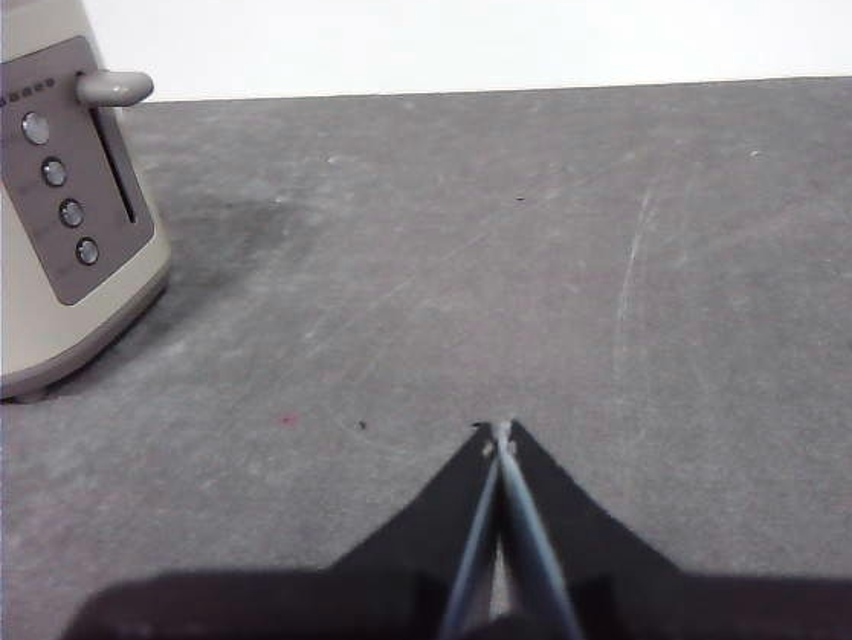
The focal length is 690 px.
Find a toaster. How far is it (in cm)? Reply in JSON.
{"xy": [86, 248], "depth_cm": 33.8}
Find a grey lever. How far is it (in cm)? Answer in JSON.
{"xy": [103, 87], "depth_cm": 32.7}
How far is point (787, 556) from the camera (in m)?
0.245
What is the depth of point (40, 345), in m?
0.324
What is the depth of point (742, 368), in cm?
33.2
